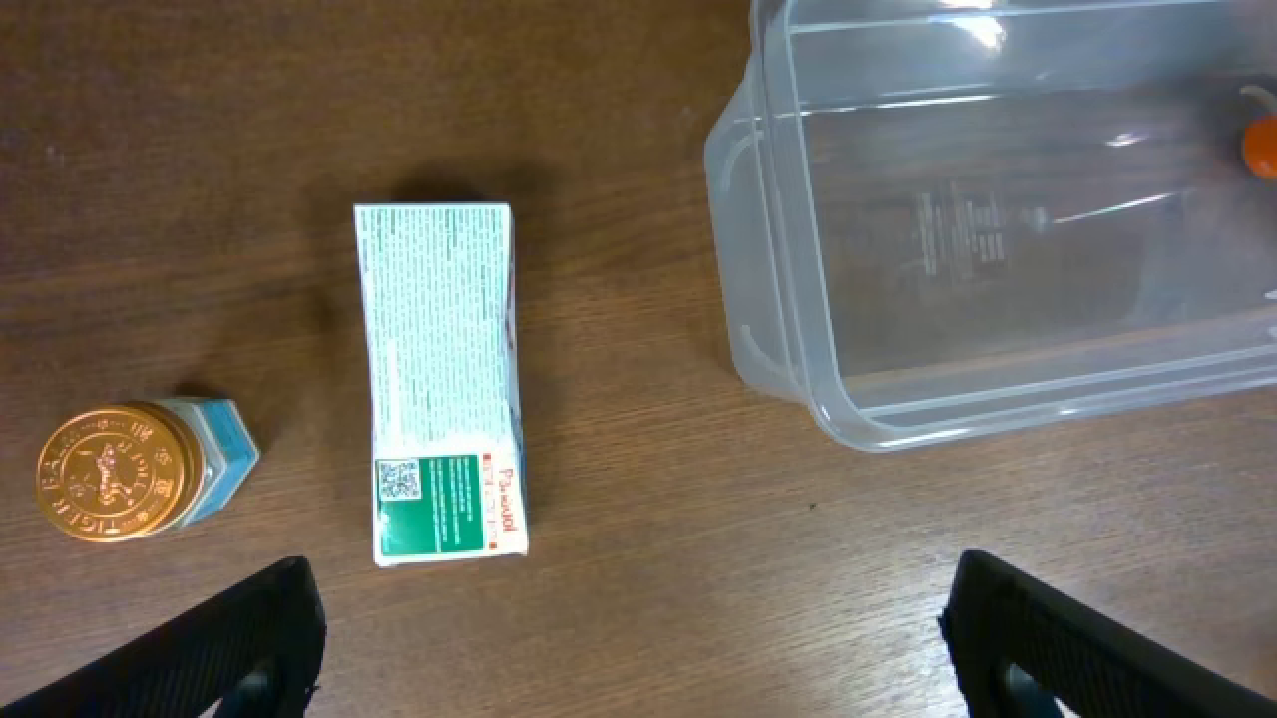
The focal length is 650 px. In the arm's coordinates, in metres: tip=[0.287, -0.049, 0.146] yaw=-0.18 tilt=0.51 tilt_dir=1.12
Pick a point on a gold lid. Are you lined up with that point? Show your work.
Gold lid: at (112, 475)
Spot straight below the gripper: (576, 460)
Gap right in the picture ≈ -0.133 m
Gap up in the picture ≈ 0.003 m
Picture right, in the arm's axes = (cos(yaw), sin(yaw)) = (cos(-0.18), sin(-0.18)) = (0.984, -0.179)
Picture up, in the arm's axes = (-sin(yaw), cos(yaw)) = (0.179, 0.984)
Move = gap right * picture right + gap up * picture up = -0.133 * (0.984, -0.179) + 0.003 * (0.179, 0.984) = (-0.130, 0.027) m
Goal = tip + move = (0.287, -0.049) + (-0.130, 0.027) = (0.157, -0.022) m
Length of the move = sqrt((-0.130)^2 + 0.027^2) = 0.133 m
Lined up (within 0.02 m)? 0.133 >= 0.02, so no
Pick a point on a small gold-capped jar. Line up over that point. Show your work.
Small gold-capped jar: at (148, 461)
Spot straight below the gripper: (576, 460)
Gap right in the picture ≈ -0.123 m
Gap up in the picture ≈ 0.007 m
Picture right, in the arm's axes = (cos(yaw), sin(yaw)) = (cos(-0.18), sin(-0.18)) = (0.984, -0.179)
Picture up, in the arm's axes = (-sin(yaw), cos(yaw)) = (0.179, 0.984)
Move = gap right * picture right + gap up * picture up = -0.123 * (0.984, -0.179) + 0.007 * (0.179, 0.984) = (-0.120, 0.029) m
Goal = tip + move = (0.287, -0.049) + (-0.120, 0.029) = (0.167, -0.020) m
Length of the move = sqrt((-0.120)^2 + 0.029^2) = 0.123 m
Lined up to begin with (within 0.02 m)? 0.123 >= 0.02, so no
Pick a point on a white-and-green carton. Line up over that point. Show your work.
White-and-green carton: at (435, 248)
Spot straight below the gripper: (576, 460)
Gap right in the picture ≈ -0.050 m
Gap up in the picture ≈ 0.074 m
Picture right, in the arm's axes = (cos(yaw), sin(yaw)) = (cos(-0.18), sin(-0.18)) = (0.984, -0.179)
Picture up, in the arm's axes = (-sin(yaw), cos(yaw)) = (0.179, 0.984)
Move = gap right * picture right + gap up * picture up = -0.050 * (0.984, -0.179) + 0.074 * (0.179, 0.984) = (-0.036, 0.082) m
Goal = tip + move = (0.287, -0.049) + (-0.036, 0.082) = (0.251, 0.033) m
Length of the move = sqrt((-0.036)^2 + 0.082^2) = 0.090 m
Lined up to begin with (within 0.02 m)? 0.090 >= 0.02, so no
